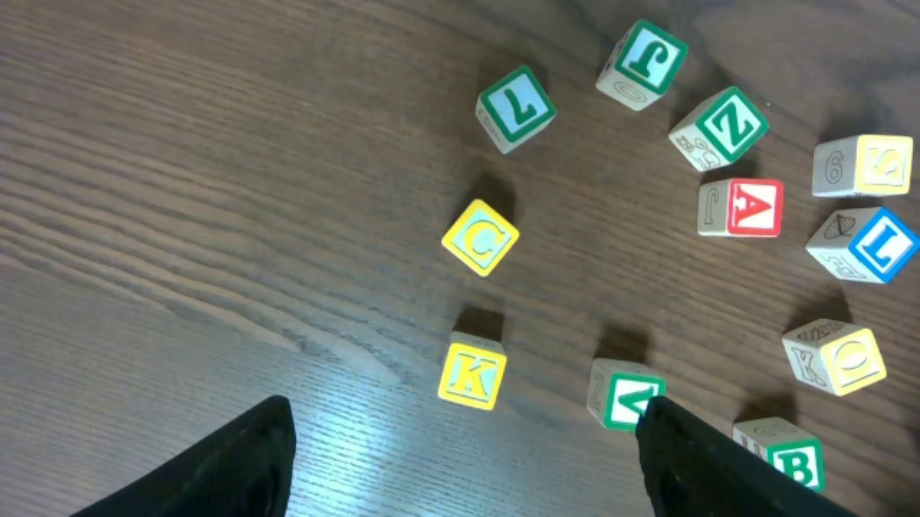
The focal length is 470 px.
Which vertical edge of the picture, left or right, is furthest from the block at [650, 52]?
Answer:
Left
To carry the yellow cube at [480, 237] over to the block at [650, 52], should the arm head toward the left side of the frame?
Answer:
No
